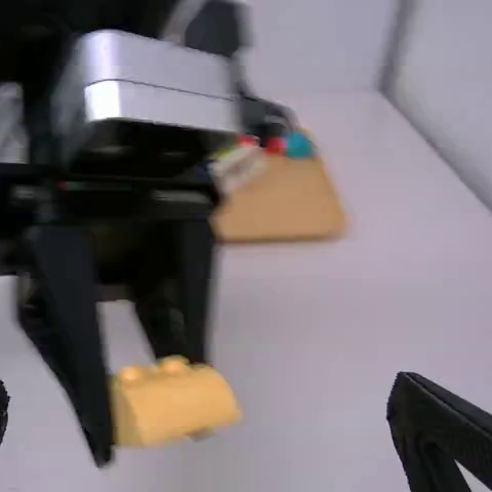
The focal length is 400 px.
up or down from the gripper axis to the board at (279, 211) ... down
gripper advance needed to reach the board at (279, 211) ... 16.1 inches
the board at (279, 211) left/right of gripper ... right
